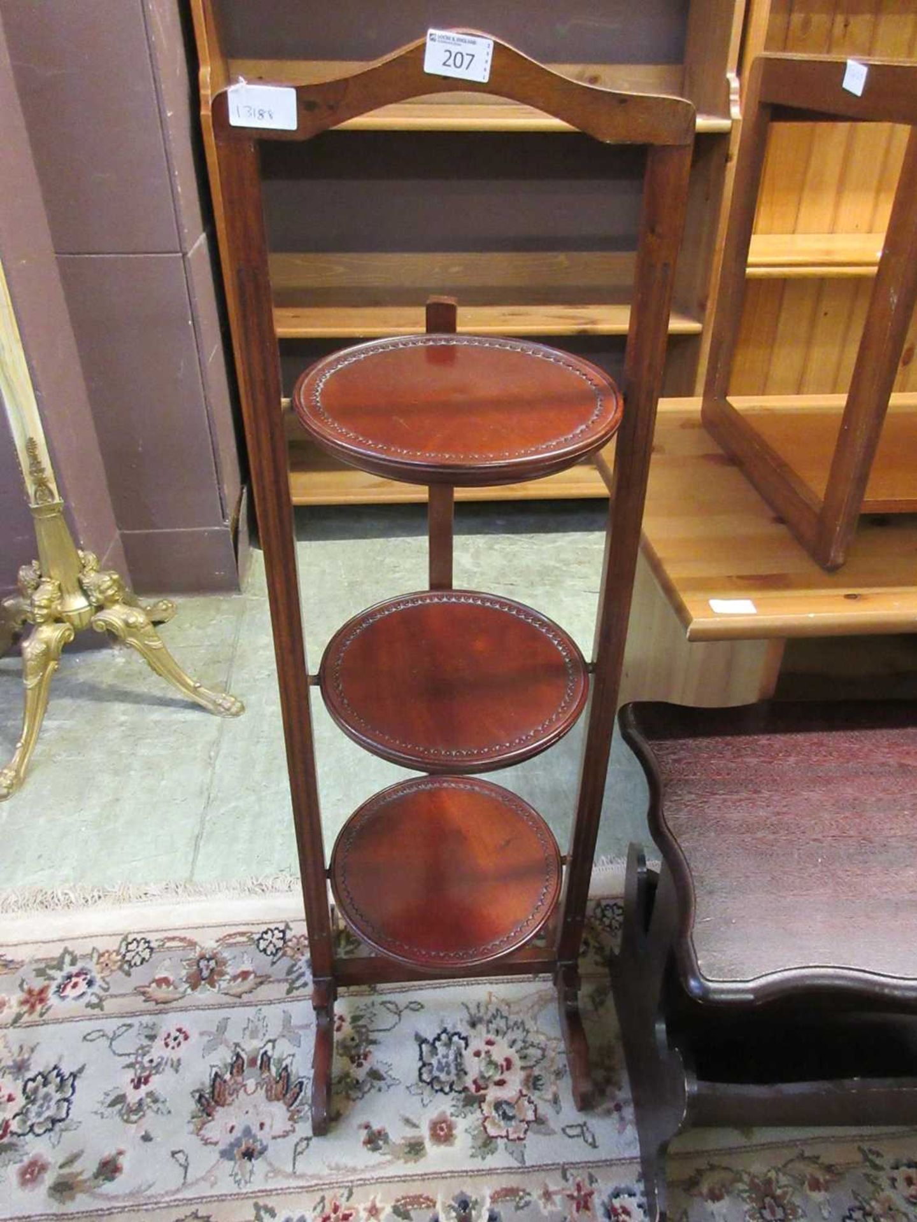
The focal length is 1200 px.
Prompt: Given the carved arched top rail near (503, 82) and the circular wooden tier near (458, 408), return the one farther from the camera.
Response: circular wooden tier

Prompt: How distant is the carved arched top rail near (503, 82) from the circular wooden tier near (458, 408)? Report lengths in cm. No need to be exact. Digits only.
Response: 23

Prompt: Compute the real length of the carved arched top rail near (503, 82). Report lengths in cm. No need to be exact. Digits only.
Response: 28

